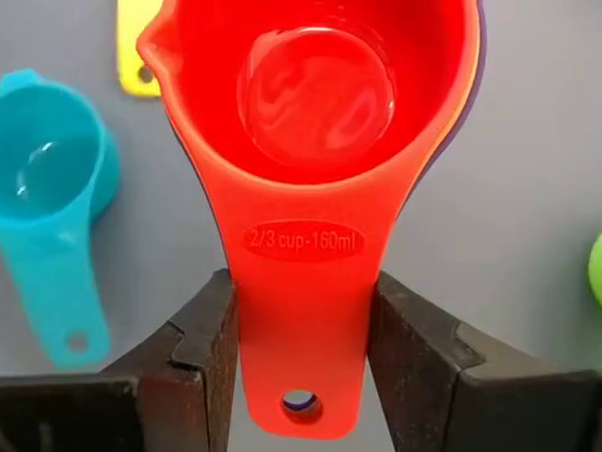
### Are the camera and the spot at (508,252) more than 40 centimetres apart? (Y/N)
N.

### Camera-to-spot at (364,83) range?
~12.2 centimetres.

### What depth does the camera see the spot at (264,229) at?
~9.1 centimetres.

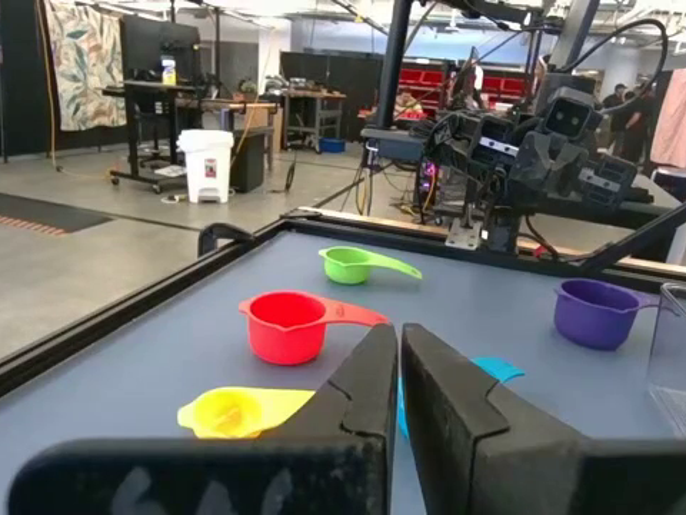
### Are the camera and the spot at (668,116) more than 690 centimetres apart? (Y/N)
N.

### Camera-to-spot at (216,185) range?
~412.2 centimetres.

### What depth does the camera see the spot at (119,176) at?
~459.0 centimetres.

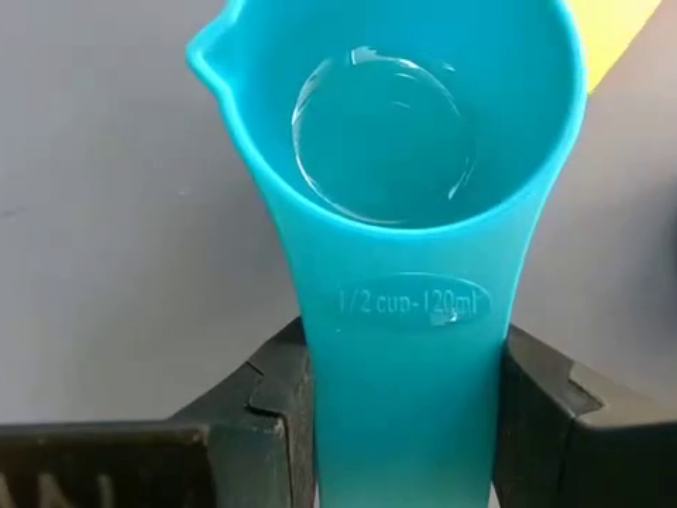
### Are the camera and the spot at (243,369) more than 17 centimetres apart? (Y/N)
N.

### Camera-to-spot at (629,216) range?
~17.3 centimetres.

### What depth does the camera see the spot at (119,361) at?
~15.4 centimetres.

